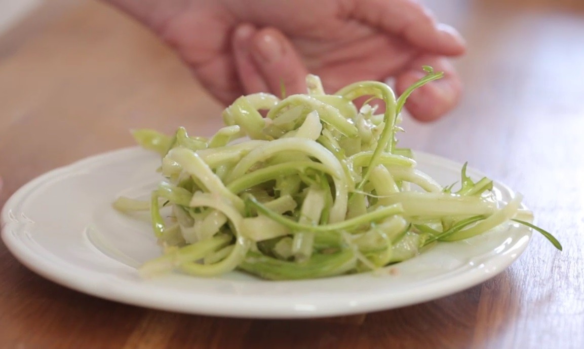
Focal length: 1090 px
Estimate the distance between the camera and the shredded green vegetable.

About 42.4 centimetres

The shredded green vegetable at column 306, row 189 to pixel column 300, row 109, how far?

About 3.6 centimetres

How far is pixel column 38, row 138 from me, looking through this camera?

About 61.9 centimetres

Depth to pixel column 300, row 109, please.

About 44.0 centimetres

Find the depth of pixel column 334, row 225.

About 40.6 centimetres

